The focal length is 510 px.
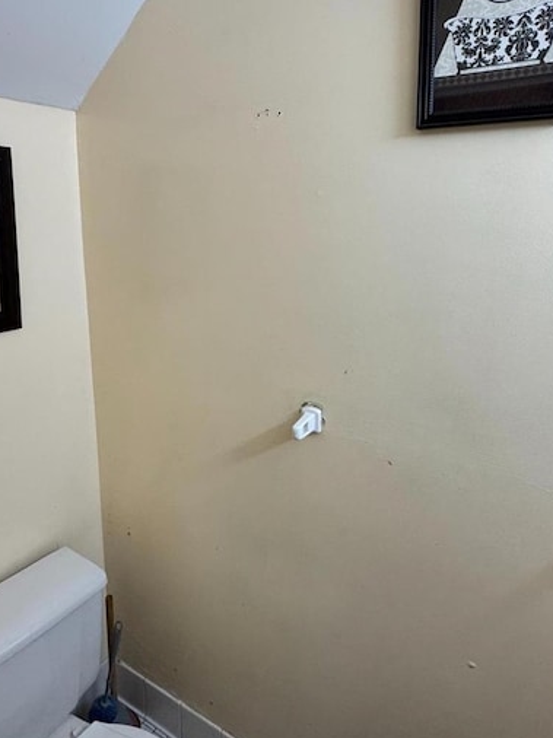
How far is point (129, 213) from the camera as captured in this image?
4.16 feet

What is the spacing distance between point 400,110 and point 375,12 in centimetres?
18

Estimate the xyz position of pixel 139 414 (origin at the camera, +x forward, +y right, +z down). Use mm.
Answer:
(1445, -395, 122)

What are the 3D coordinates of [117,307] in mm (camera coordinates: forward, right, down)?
(1383, -448, -180)

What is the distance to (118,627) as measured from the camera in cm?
167

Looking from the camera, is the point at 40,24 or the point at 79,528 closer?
the point at 40,24

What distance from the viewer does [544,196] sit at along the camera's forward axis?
33.0 inches

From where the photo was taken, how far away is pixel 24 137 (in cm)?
119

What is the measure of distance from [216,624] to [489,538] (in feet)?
2.69

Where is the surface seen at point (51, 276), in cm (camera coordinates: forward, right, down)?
(134, -62, -26)

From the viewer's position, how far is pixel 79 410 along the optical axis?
151cm

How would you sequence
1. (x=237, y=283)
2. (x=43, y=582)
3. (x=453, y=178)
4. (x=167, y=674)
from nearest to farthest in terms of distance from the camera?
(x=453, y=178) < (x=237, y=283) < (x=43, y=582) < (x=167, y=674)

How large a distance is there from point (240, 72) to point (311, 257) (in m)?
0.42

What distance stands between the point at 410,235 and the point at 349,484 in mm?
540

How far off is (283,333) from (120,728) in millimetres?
1077

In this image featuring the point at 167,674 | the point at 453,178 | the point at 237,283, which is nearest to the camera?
the point at 453,178

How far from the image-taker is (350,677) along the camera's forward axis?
1285mm

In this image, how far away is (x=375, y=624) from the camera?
121 cm

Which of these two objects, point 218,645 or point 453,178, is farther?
point 218,645

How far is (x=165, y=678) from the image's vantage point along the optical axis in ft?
5.47

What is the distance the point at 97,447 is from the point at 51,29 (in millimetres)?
1138

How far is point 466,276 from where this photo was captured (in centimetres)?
93

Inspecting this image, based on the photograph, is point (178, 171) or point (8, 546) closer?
point (178, 171)
